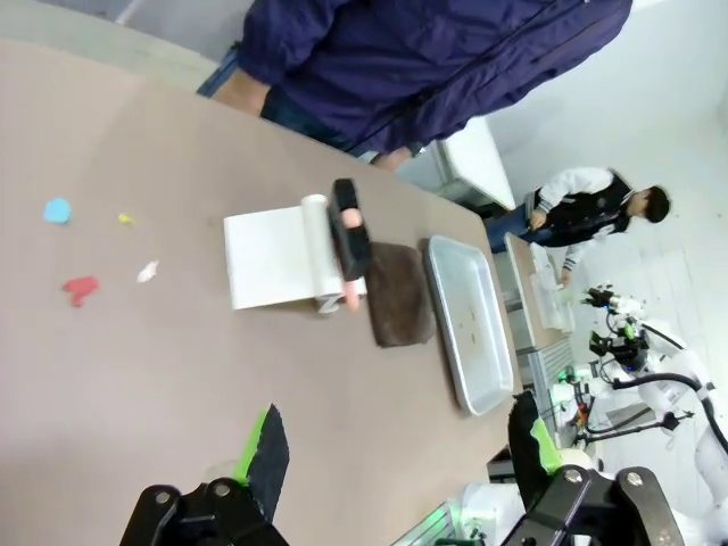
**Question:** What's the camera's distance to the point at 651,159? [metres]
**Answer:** About 2.802 metres from the camera.

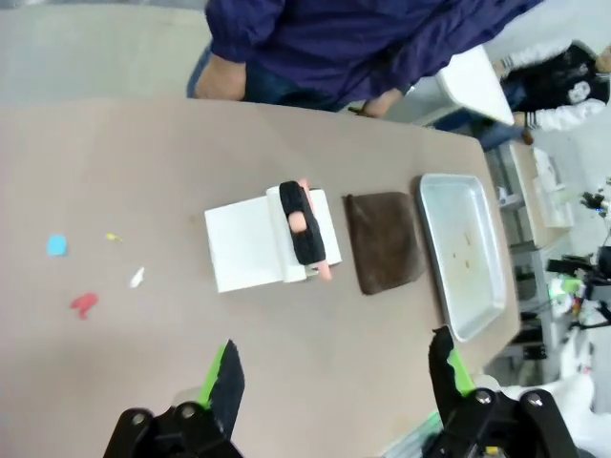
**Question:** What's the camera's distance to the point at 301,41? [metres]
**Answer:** About 0.474 metres from the camera.

